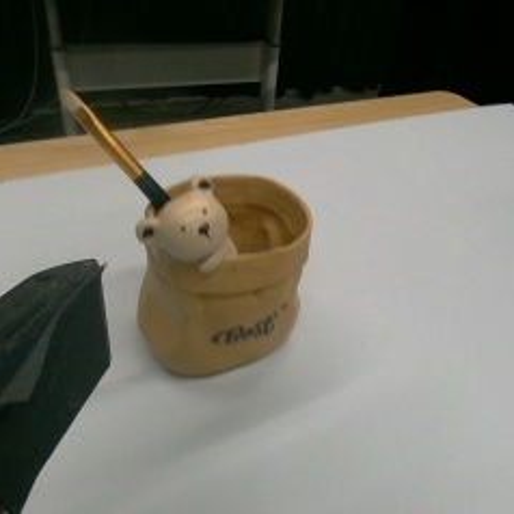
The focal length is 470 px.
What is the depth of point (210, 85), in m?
2.085
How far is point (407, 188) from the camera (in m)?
0.408
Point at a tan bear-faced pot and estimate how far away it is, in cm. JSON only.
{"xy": [217, 314], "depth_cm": 20.7}
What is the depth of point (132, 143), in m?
0.450
